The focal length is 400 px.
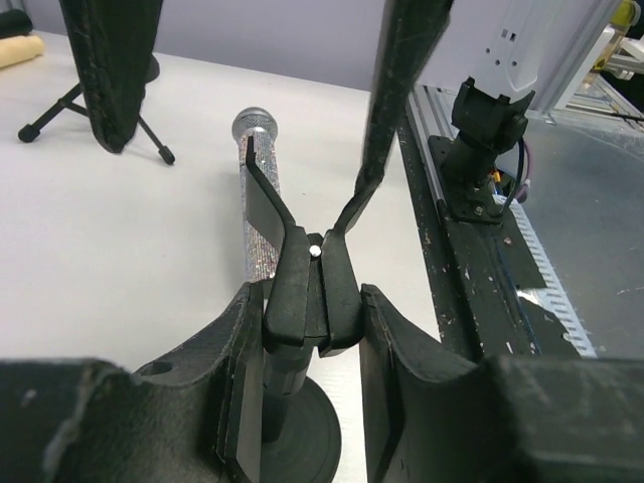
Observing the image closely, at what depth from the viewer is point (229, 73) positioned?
0.689 meters

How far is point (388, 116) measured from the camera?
0.108 meters

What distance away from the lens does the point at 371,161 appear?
0.115m

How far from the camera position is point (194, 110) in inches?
23.15

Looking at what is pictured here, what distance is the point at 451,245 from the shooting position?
1.580ft

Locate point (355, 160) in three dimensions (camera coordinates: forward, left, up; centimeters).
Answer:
(57.2, -4.7, 12.0)

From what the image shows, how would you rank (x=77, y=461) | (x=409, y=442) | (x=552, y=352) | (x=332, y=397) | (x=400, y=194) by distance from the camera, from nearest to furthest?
(x=77, y=461) < (x=409, y=442) < (x=332, y=397) < (x=552, y=352) < (x=400, y=194)

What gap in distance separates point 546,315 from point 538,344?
0.045 m

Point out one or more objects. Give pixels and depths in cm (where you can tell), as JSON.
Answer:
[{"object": "stand", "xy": [302, 418], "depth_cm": 30.0}, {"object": "microphone", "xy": [264, 260]}]

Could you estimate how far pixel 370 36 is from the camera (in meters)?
0.733

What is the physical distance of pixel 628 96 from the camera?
1167 millimetres

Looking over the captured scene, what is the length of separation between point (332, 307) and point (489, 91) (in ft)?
1.418

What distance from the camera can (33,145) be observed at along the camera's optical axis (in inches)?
18.52

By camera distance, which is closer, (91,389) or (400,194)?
(91,389)

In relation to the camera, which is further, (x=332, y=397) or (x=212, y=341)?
(x=332, y=397)

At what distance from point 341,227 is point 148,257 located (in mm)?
310

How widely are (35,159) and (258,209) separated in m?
0.433

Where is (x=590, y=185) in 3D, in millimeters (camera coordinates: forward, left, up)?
(642, -438, 95)
